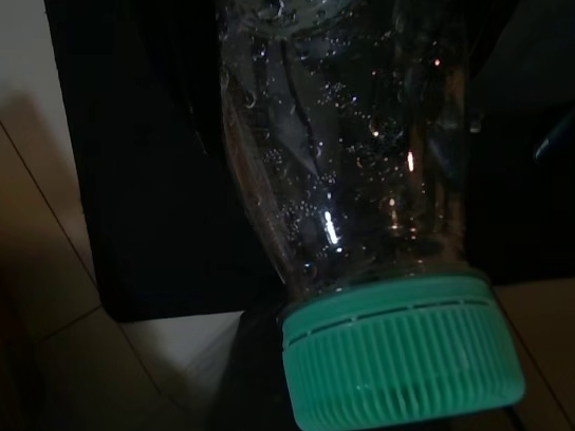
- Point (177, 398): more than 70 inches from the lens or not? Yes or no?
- no
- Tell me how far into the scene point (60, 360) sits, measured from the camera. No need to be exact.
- approx. 31 inches
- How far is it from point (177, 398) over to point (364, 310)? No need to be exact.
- approx. 31 inches
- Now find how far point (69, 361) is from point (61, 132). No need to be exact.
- approx. 17 inches
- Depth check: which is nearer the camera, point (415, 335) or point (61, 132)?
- point (415, 335)
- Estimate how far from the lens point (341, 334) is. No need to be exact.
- approx. 3 inches
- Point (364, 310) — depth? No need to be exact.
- approx. 3 inches
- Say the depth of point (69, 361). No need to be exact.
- approx. 31 inches
